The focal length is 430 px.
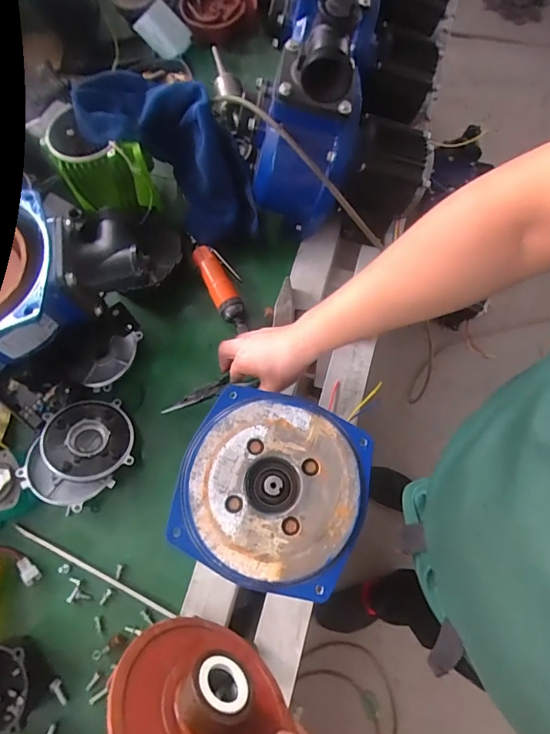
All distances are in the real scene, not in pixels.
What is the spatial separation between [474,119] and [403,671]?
2240 millimetres

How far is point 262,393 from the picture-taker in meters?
0.50

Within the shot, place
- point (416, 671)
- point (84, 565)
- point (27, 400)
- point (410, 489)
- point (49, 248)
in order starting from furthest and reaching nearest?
point (416, 671)
point (27, 400)
point (84, 565)
point (49, 248)
point (410, 489)

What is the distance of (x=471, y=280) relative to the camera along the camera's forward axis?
1.285 ft

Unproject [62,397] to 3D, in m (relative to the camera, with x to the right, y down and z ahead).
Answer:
(-0.321, 0.046, 0.649)

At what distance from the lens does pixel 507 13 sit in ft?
6.84

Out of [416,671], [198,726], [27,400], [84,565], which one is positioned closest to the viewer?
[198,726]

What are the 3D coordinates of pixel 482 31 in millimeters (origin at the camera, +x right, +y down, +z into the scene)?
(906, -1463, 1875)

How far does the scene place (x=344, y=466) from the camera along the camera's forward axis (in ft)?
1.55

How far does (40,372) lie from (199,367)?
0.756 feet

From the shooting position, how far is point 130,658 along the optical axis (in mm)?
261

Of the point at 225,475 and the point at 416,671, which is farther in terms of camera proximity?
the point at 416,671

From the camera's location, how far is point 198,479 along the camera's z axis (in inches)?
18.37

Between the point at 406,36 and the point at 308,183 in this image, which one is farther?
the point at 406,36

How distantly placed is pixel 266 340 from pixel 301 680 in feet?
3.49

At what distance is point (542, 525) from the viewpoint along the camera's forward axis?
0.25 meters

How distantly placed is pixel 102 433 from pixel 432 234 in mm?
507

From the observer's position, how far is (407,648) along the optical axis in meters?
1.18

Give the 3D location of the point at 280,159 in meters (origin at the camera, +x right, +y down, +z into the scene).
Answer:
(0.008, -0.293, 0.610)

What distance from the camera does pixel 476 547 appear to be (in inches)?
11.46

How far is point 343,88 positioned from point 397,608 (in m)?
1.17

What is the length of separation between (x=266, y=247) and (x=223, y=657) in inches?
24.29

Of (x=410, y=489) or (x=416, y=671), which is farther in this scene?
(x=416, y=671)
